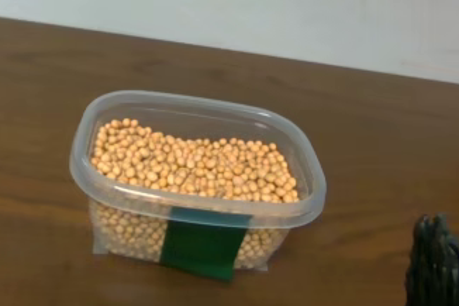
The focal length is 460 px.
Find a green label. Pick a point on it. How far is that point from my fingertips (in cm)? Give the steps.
Where the fingertips would meet: at (170, 281), depth: about 9.5 cm
Green label: at (199, 251), depth: about 28.4 cm
Forward = object depth - fingertip depth = 28.4 - 9.5 = 18.9 cm
Right of the fingertips: about 1.7 cm
Down from the fingertips: about 5.1 cm
Distance = sqrt(forward^2 + right^2 + down^2) = sqrt(18.9^2 + 1.7^2 + 5.1^2) = 19.6 cm
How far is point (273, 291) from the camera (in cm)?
29.5
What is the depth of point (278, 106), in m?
0.520
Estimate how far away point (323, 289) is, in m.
0.302
